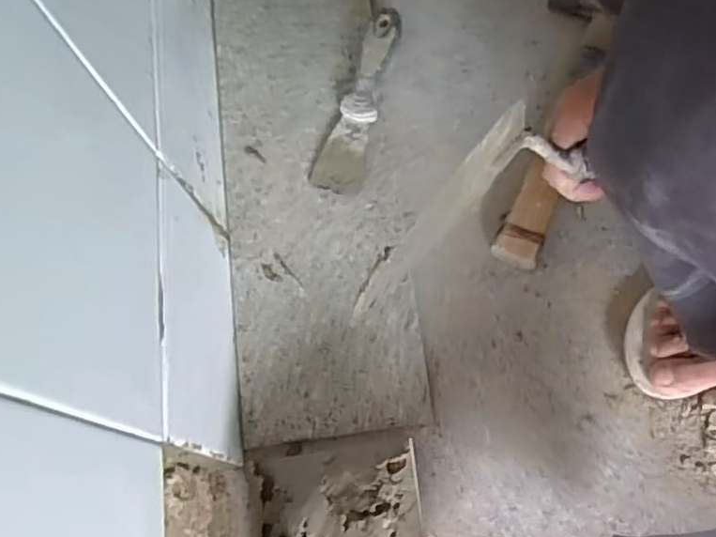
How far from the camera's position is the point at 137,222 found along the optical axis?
1.551 feet

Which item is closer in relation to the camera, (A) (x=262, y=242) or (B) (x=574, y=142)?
(B) (x=574, y=142)

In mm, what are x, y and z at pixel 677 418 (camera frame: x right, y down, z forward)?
(265, 122, 488)

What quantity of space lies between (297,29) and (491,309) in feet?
1.053

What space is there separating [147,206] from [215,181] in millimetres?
120

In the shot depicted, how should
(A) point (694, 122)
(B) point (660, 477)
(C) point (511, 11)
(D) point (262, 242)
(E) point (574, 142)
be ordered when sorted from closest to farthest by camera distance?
1. (A) point (694, 122)
2. (E) point (574, 142)
3. (B) point (660, 477)
4. (D) point (262, 242)
5. (C) point (511, 11)

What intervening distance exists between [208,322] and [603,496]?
1.141 ft

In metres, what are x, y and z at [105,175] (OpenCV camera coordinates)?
(-0.156, -0.055, 0.458)

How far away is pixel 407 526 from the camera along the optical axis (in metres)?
0.417

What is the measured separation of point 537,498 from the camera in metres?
0.481

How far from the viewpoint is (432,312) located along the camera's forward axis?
1.831 feet

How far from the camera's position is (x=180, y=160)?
0.524 m

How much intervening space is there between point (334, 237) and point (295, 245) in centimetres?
3.5

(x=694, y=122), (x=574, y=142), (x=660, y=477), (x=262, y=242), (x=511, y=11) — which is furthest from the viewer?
(x=511, y=11)

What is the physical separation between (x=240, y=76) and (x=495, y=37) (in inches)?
9.49

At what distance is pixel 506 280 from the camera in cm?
55.7

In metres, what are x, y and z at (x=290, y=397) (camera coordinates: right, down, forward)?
(-0.054, 0.108, 0.533)

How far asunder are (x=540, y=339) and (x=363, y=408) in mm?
162

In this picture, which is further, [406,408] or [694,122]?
[406,408]

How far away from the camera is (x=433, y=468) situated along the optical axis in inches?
19.77

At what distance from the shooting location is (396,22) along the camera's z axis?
0.623m

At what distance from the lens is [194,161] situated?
0.553 metres

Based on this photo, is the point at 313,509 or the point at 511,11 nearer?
the point at 313,509
